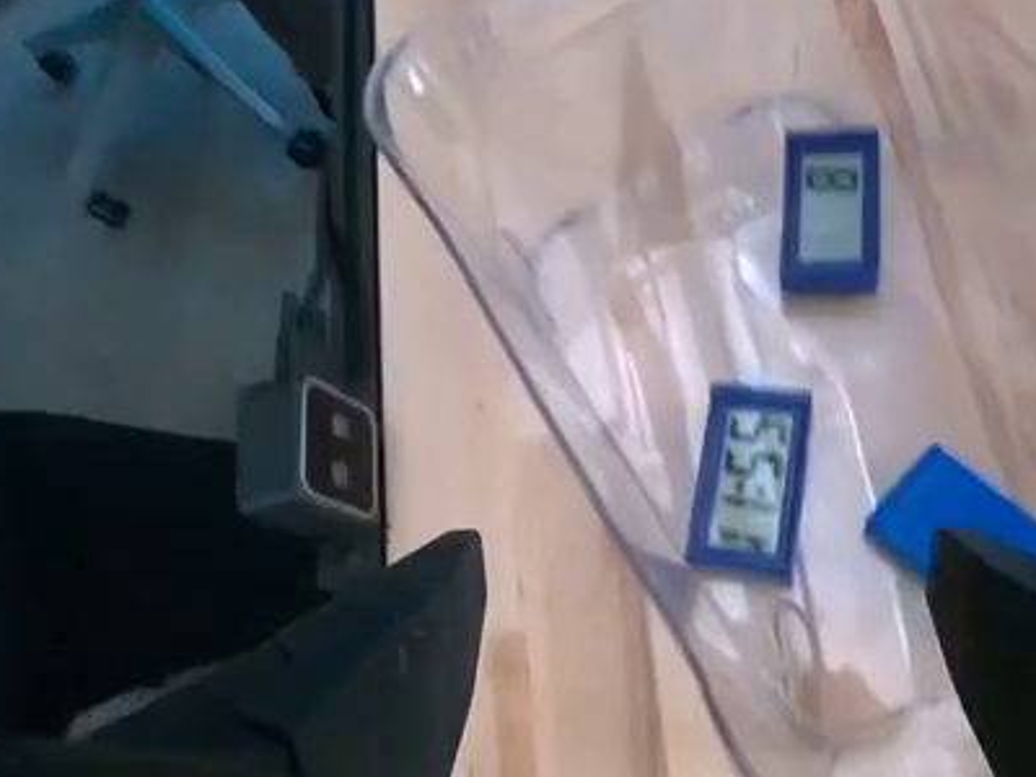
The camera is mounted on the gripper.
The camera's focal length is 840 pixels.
Suppose a fan blew on the blue rectangle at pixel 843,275 from the side that faces away from the centre of the picture. Which way would it get pushed, left or right? Answer in JSON.
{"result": "left"}
Suppose I mirror this picture across its vertical axis. Would the blue rectangle then appear on the left or right? Answer in JSON.
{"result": "left"}
To drag a selection box from the center of the small blue block at pixel 941,495 to the center of the blue rectangle in top-origin pixel coordinates, would the y displacement be negative or positive? Answer in JSON.
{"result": "negative"}
